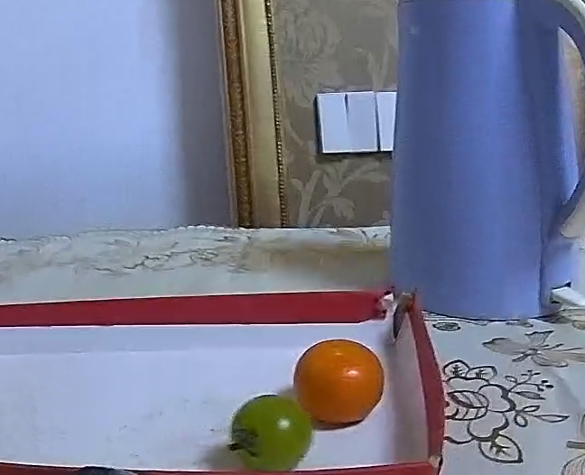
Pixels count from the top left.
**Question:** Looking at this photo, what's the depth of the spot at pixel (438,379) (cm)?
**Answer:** 29.0cm or so.

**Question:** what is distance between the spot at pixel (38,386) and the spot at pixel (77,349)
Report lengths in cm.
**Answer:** Best guess: 4.9cm.

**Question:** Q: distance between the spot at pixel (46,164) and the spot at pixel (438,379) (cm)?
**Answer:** Roughly 89.7cm.

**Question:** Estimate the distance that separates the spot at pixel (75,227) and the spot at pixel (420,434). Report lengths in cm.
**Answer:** About 88.6cm apart.

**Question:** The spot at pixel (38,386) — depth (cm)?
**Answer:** 36.8cm from the camera.

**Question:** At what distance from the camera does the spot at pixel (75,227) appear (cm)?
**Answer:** It's about 106.2cm away.

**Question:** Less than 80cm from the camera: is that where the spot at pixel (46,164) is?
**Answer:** no

